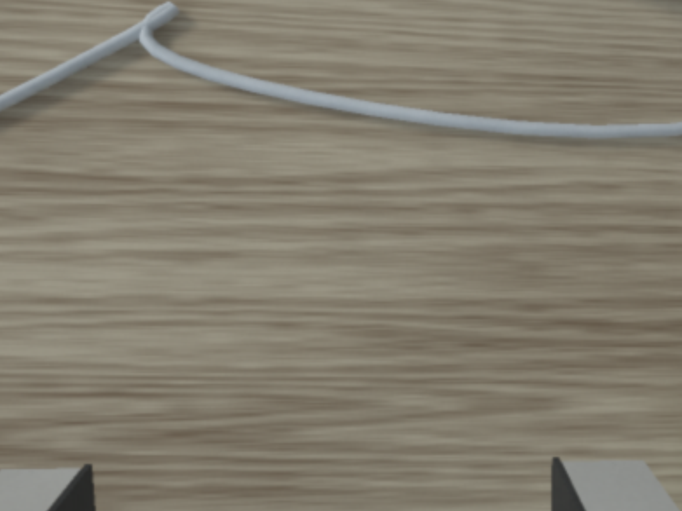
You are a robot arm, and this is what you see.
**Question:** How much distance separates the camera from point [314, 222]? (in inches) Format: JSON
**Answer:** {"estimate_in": 7.8}

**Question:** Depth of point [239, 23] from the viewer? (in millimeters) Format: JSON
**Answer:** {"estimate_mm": 211}

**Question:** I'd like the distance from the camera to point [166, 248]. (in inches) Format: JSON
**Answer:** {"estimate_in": 7.6}

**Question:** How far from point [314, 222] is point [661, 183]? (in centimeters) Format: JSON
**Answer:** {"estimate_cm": 9.2}

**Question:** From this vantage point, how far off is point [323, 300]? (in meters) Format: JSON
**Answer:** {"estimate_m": 0.192}

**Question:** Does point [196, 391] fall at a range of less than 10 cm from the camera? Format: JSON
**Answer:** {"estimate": false}

